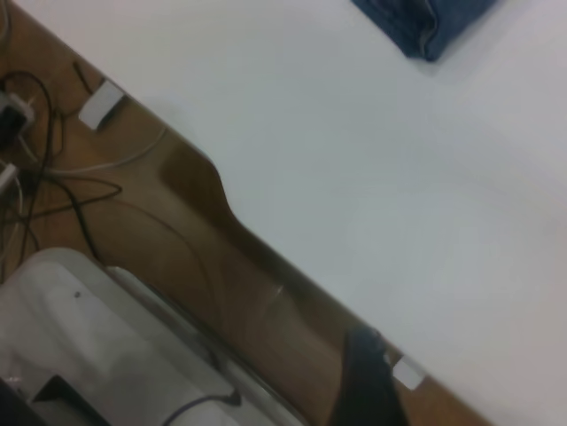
Input: Which of these is closer to the viewer: the spot at (513, 392) or the spot at (346, 44)?
A) the spot at (513, 392) B) the spot at (346, 44)
Output: A)
Input: How far into the scene is the pants at (424, 22), counting from the camera?
A) 22.0 cm B) 12.0 cm C) 73.4 cm D) 40.2 cm
Output: D)
Input: The spot at (466, 340) further away than the spot at (324, 347)?
A) Yes B) No
Output: B)
